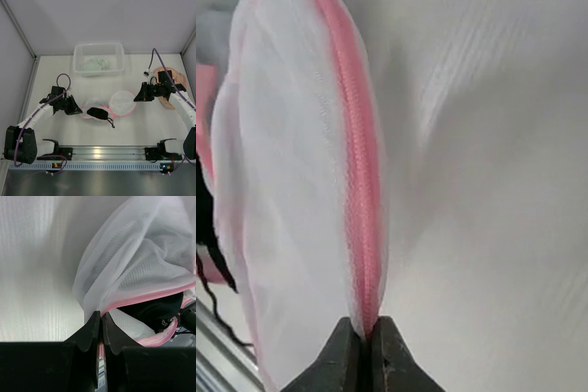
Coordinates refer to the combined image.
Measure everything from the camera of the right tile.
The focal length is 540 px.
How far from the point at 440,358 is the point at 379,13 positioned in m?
0.197

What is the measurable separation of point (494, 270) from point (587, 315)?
0.051 meters

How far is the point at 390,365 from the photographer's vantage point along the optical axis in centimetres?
10.2

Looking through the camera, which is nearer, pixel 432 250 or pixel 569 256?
pixel 569 256

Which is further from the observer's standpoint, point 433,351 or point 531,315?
point 433,351

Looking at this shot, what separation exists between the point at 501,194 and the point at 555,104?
50mm

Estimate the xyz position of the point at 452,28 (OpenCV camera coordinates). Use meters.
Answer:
(0.031, -0.084, 0.283)

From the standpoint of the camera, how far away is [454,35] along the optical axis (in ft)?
0.929

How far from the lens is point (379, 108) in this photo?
317mm

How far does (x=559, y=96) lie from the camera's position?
0.255m

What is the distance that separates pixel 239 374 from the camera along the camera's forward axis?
0.432 m

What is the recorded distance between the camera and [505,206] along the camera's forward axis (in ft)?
0.905

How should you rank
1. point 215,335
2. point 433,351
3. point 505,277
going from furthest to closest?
point 215,335 → point 433,351 → point 505,277

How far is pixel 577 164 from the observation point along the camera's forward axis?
0.828 feet

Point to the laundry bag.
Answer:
(285,194)

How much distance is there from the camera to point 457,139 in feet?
0.946

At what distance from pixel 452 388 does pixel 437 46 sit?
0.190 m

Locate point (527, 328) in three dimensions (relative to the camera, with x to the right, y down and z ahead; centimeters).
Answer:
(7.0, 6.9, 27.5)
